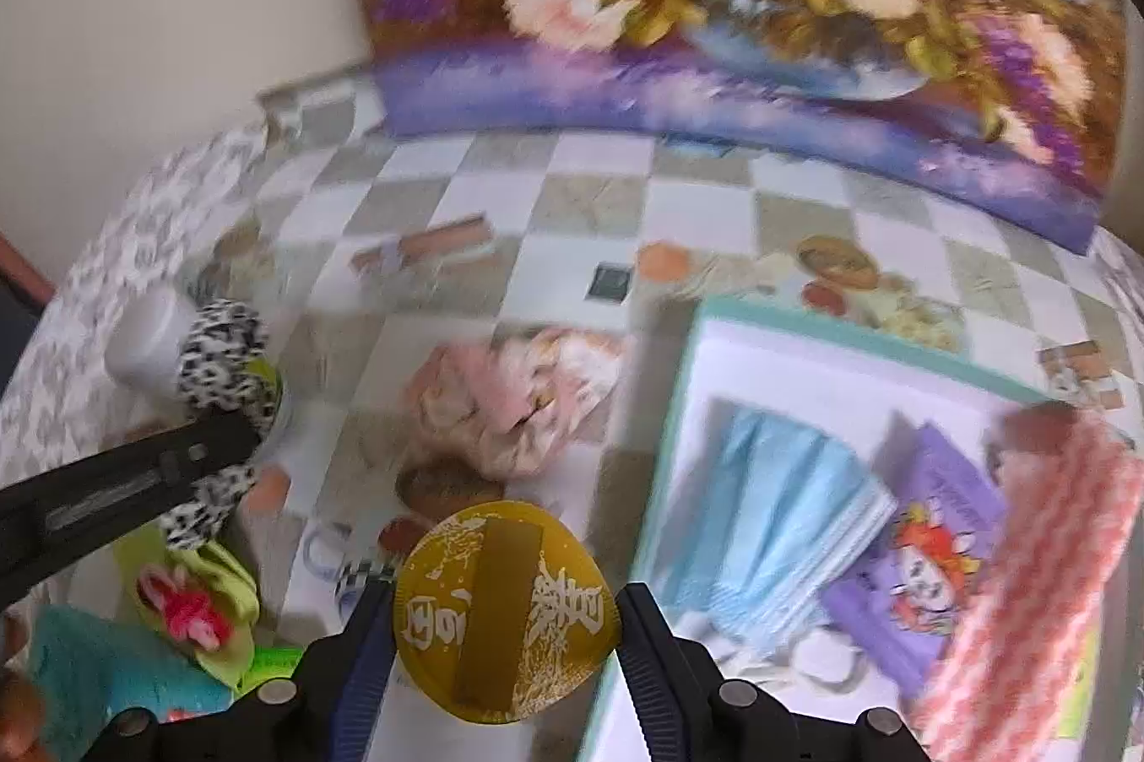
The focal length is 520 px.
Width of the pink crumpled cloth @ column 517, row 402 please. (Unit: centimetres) 6.1 centimetres
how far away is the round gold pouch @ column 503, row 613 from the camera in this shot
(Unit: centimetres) 10.7 centimetres
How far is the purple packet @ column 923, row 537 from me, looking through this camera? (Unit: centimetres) 14.8 centimetres
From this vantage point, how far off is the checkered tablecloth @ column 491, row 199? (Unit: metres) 0.299 metres
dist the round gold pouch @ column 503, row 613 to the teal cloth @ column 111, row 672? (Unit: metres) 0.164 metres
